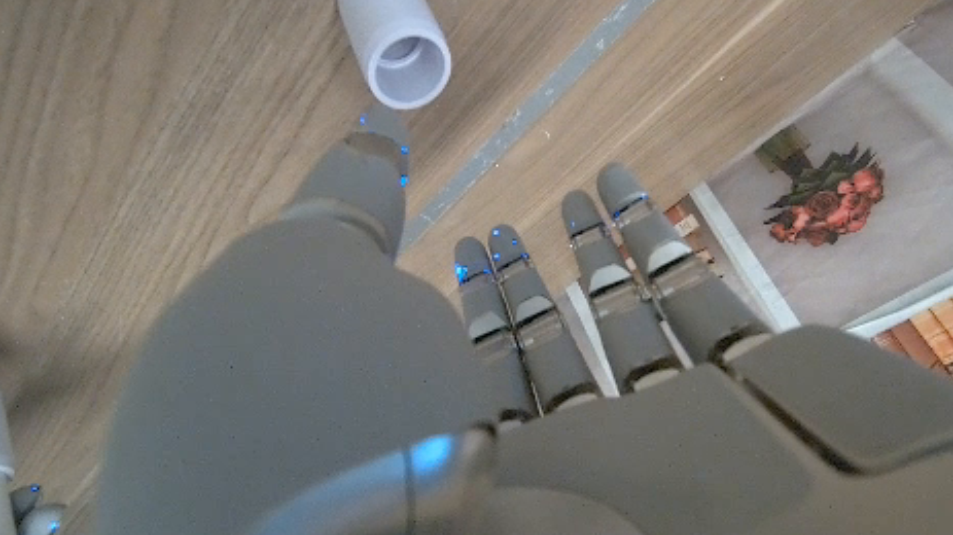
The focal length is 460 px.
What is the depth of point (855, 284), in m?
0.40
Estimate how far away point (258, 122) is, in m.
0.21
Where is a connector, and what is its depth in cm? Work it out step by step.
Location: (394, 31)
Opposite edges: (353, 49), (431, 13)
Apparent size = sqrt((431 - 353)**2 + (49 - 13)**2) = 86 px
Actual size ~ 3.1 cm
Depth = focal length * actual size / apparent size = 460 * 3.1 / 86 = 16.6 cm
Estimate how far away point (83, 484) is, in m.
0.42
